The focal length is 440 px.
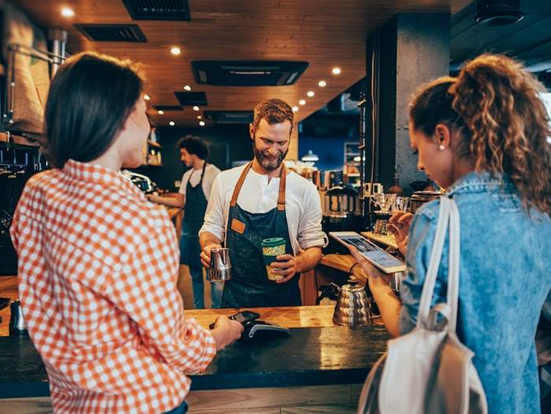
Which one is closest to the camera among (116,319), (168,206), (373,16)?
(116,319)

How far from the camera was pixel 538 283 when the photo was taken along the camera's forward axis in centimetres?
104

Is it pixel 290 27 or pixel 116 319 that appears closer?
pixel 116 319

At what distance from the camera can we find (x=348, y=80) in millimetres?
6161

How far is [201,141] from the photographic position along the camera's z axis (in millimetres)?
5211

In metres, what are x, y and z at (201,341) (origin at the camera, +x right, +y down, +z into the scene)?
(-0.16, 0.29, 0.95)

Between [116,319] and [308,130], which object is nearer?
[116,319]

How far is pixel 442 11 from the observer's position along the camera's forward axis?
11.8 feet

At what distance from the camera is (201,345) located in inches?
37.3

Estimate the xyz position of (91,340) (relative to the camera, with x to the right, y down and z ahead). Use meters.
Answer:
(-0.36, 0.26, 0.84)

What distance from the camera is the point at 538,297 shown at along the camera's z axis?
1061 mm

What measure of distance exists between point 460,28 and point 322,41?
1907 mm

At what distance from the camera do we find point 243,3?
332cm

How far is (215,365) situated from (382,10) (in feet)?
10.5

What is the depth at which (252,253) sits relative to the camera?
7.82 feet

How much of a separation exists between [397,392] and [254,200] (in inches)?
64.0

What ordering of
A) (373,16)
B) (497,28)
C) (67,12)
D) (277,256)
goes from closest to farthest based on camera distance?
(277,256) → (67,12) → (373,16) → (497,28)

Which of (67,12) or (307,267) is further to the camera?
(67,12)

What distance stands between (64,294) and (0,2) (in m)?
0.71

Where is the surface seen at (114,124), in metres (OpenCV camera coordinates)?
(-0.34, -0.17, 0.91)

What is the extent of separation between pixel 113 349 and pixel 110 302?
0.10 metres

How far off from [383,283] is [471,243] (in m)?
0.38

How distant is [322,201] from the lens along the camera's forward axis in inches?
172
